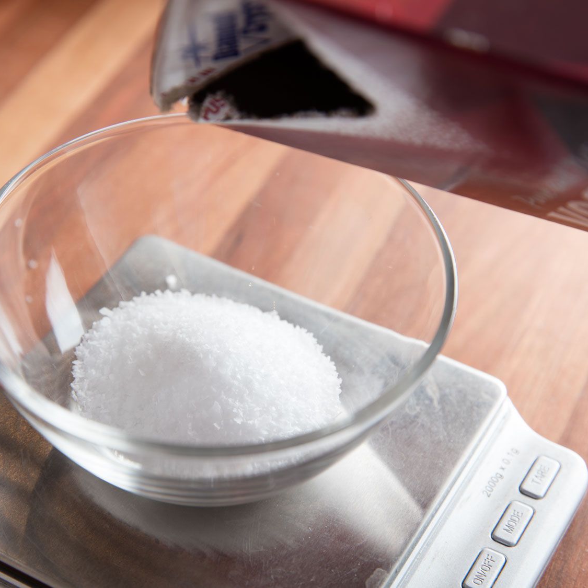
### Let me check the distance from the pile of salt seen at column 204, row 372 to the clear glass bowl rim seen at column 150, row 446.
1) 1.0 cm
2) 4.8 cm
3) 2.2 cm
2

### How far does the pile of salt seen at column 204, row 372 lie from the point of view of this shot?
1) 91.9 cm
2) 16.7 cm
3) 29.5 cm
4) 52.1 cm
3

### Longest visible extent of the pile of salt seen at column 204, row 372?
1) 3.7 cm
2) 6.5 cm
2

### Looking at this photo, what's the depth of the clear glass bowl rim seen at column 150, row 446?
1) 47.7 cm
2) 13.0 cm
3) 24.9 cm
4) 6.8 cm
3

